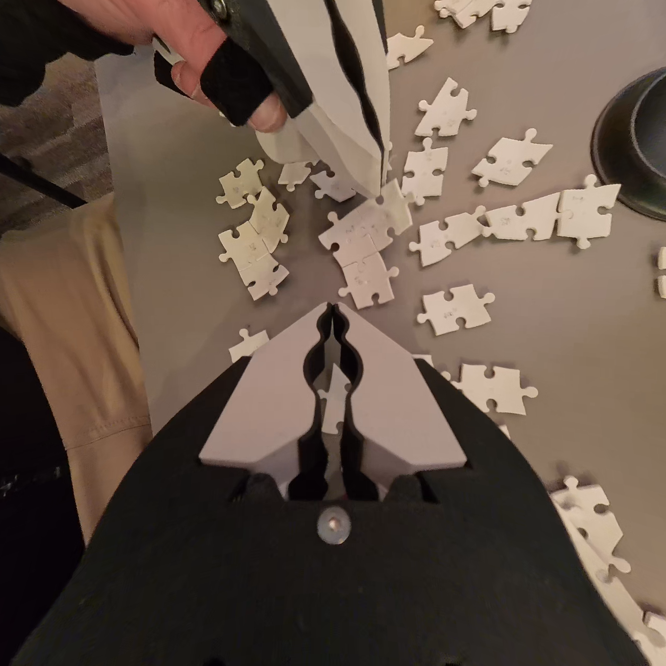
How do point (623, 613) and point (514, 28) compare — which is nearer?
point (623, 613)

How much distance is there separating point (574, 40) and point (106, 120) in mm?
339

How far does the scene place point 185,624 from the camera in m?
0.039

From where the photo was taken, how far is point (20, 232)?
0.868ft

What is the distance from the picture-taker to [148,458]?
0.064 meters

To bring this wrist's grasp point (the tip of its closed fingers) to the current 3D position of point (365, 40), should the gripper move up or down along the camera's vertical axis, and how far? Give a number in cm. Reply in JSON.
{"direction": "up", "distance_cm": 11.3}

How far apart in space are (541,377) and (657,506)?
7.4 centimetres

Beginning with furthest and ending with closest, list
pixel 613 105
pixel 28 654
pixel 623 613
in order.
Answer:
1. pixel 613 105
2. pixel 623 613
3. pixel 28 654

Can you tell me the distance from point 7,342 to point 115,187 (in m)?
0.142

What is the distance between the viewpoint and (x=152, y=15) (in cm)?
10.8

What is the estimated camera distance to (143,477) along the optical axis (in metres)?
0.060

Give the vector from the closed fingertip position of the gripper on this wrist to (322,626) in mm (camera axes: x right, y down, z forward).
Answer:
(-2, 56, -113)

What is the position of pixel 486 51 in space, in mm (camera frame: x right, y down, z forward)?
(96, -176, 175)

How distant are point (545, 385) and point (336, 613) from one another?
0.156 meters

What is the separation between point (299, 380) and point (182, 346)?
0.472ft

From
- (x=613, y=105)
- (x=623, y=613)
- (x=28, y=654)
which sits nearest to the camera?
(x=28, y=654)

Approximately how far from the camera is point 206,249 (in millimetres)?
199

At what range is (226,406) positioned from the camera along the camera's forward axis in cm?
7.7

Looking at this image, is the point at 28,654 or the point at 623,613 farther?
the point at 623,613

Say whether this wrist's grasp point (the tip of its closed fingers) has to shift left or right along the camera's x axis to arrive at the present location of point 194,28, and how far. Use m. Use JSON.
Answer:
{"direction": "left", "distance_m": 0.053}

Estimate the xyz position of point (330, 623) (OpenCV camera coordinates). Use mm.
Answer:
(0, 41, 39)

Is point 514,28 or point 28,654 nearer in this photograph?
point 28,654

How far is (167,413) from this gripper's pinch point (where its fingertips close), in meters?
0.138

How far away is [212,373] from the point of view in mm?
187

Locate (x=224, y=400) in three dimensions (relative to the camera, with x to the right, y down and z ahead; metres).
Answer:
(-0.030, 0.019, 0.078)

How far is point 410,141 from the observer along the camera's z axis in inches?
7.04

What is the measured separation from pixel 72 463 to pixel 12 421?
0.045 metres
